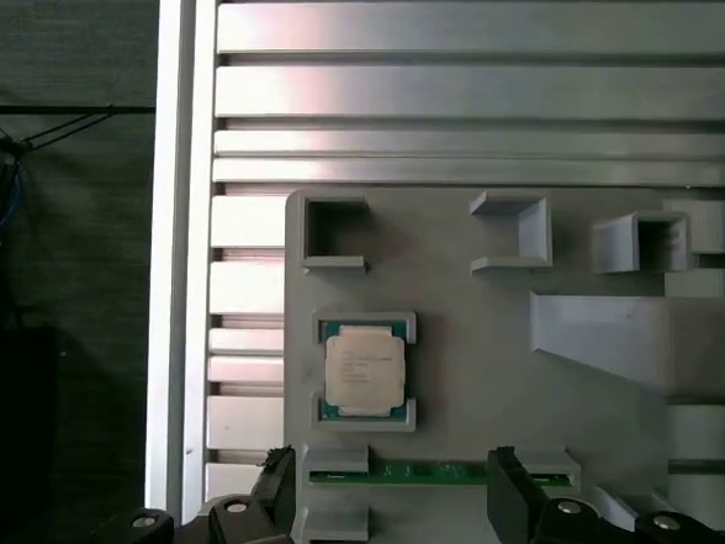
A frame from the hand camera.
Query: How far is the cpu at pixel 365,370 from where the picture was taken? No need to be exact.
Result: Approx. 27cm
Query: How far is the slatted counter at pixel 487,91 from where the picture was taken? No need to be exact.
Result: Approx. 29cm
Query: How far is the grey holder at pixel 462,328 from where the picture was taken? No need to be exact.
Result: Approx. 28cm
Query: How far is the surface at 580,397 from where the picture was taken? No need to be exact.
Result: Approx. 28cm
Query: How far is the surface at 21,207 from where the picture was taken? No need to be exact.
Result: Approx. 118cm
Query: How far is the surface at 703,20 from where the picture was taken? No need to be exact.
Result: Approx. 29cm
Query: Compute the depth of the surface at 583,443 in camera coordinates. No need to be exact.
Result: Approx. 28cm
